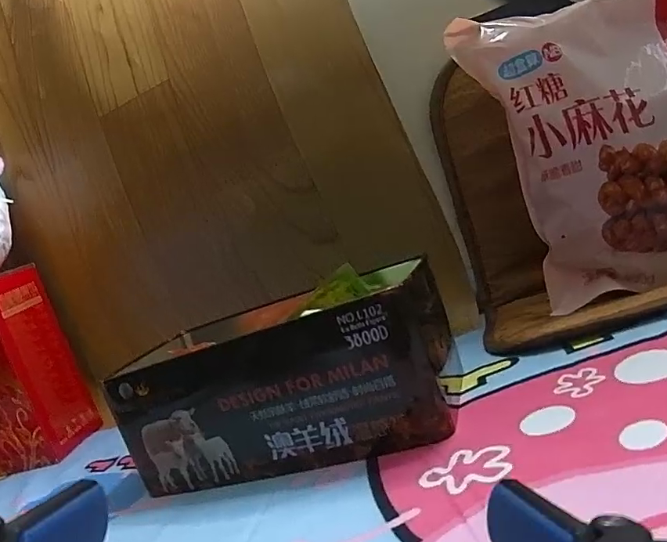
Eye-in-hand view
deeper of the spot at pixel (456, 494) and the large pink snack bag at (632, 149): the large pink snack bag at (632, 149)
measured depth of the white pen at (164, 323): no white pen visible
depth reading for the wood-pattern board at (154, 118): 0.508 m
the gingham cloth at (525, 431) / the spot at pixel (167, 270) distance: not found
